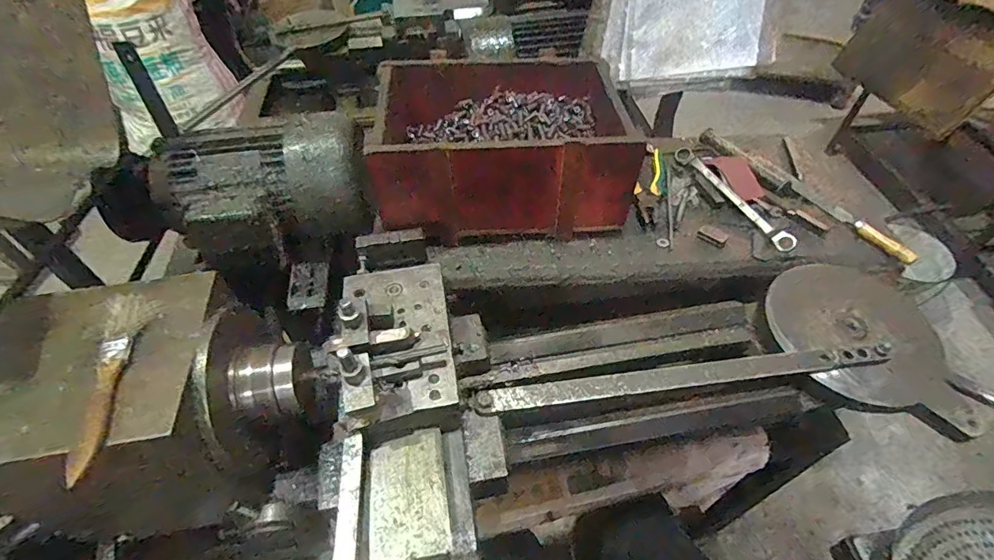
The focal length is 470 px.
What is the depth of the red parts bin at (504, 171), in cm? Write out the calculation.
Edge pixels: (364, 152), (646, 151)
Real span across the view ~ 42.3 cm
Apparent span = sqrt((646 - 364)**2 + (152 - 151)**2) = 282 px
Distance from the camera = focal length * real span / apparent span = 470 * 42.3 / 282 = 70.5 cm
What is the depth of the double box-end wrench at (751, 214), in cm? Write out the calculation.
Edge pixels: (675, 150), (793, 249)
Real span across the view ~ 24.2 cm
Apparent span = sqrt((793 - 675)**2 + (249 - 150)**2) = 154 px
Distance from the camera = focal length * real span / apparent span = 470 * 24.2 / 154 = 73.9 cm
